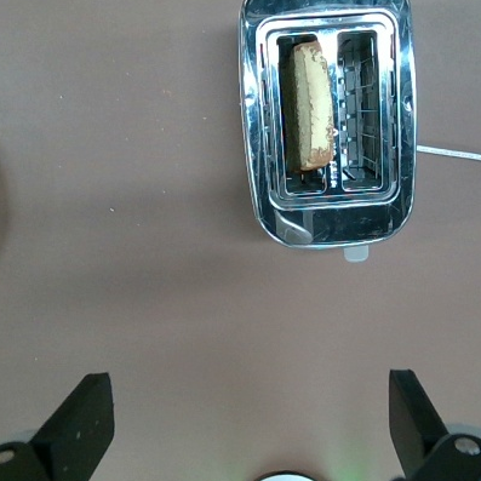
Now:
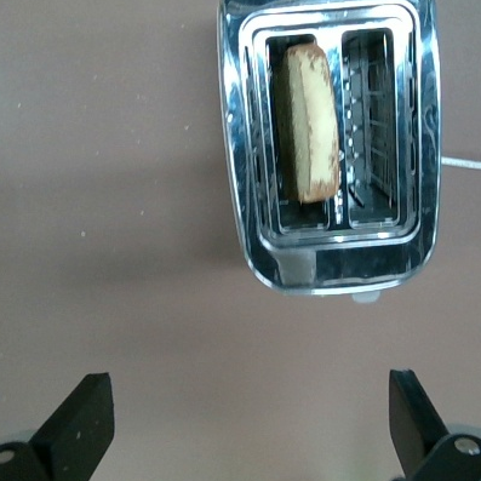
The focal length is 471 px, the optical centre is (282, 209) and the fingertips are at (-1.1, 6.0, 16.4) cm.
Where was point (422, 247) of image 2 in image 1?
[401, 210]
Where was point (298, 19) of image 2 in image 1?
[303, 23]
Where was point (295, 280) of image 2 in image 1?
[296, 236]
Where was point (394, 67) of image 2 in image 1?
[378, 62]
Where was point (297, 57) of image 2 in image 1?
[301, 51]
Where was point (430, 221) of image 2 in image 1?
[408, 187]
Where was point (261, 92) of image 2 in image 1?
[272, 81]
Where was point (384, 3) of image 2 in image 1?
[371, 11]
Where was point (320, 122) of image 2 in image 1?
[319, 101]
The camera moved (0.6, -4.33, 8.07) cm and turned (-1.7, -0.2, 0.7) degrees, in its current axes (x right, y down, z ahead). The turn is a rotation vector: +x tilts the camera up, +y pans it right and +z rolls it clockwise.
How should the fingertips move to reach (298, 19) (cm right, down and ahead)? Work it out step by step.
Same point in image 1: (303, 23)
Lens distortion: small
With the camera's turn undone = (303, 23) rotated by (1.7, 0.2, -0.7) degrees = (303, 6)
Parallax in y = 6 - 19 = -13 px
Pixels from centre = 6 - 209 = -203 px
Depth = (focal length · move down - pixels from centre · move ahead) / parallax = (471 · (-4.33) - (-203) · 8.07) / (-13) = (-2039.43 - (-1638.21)) / (-13) = -401.22 / (-13) = 30.9 cm
Right of the camera = (x - centre x) · depth / focal length = (298 - 282) · 30.9 / 471 = 1.0 cm
Down from the camera = (y - centre y) · depth / focal length = (19 - 209) · 30.9 / 471 = -12.5 cm
Offset = (right, down, depth) - fingertips = (1.0, -12.5, 30.9) - (-1.1, 6.0, 16.4) = (2.1, -18.5, 14.5) cm
Between the fingers? no
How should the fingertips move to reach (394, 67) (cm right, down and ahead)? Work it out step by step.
Same point in image 1: (378, 62)
Lens distortion: small
With the camera's turn undone = (378, 62) rotated by (1.7, 0.2, -0.7) degrees = (379, 45)
Parallax in y = 45 - 67 = -22 px
Pixels from centre = 45 - 209 = -164 px
Depth = (focal length · move down - pixels from centre · move ahead) / parallax = (471 · (-4.33) - (-164) · 8.07) / (-22) = (-2039.43 - (-1323.48)) / (-22) = -715.95 / (-22) = 32.5 cm
Right of the camera = (x - centre x) · depth / focal length = (394 - 282) · 32.5 / 471 = 7.7 cm
Down from the camera = (y - centre y) · depth / focal length = (67 - 209) · 32.5 / 471 = -9.8 cm
Offset = (right, down, depth) - fingertips = (7.7, -9.8, 32.5) - (-1.1, 6.0, 16.4) = (8.8, -15.8, 16.1) cm
Between the fingers? no
